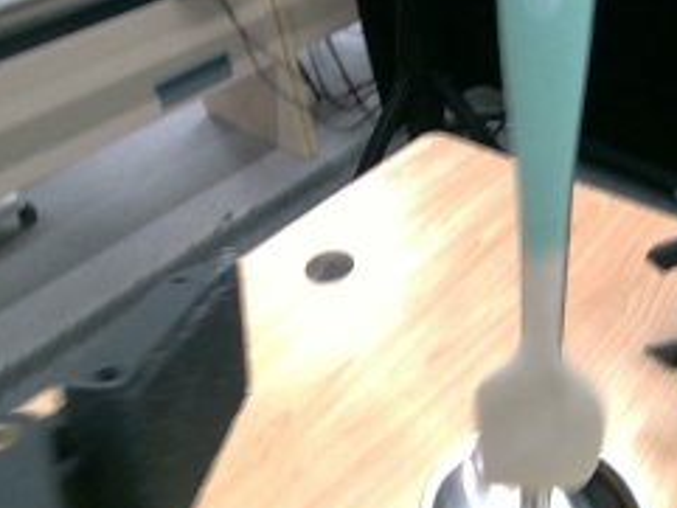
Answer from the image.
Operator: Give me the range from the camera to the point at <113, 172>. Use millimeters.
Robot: 2052 mm
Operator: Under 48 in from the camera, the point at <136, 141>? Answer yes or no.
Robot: no
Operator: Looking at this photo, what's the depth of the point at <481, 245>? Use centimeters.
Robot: 58.3 cm
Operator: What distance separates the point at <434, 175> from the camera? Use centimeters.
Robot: 68.4 cm
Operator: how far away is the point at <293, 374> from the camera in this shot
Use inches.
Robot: 20.1 in
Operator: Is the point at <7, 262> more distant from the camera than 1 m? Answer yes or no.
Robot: yes
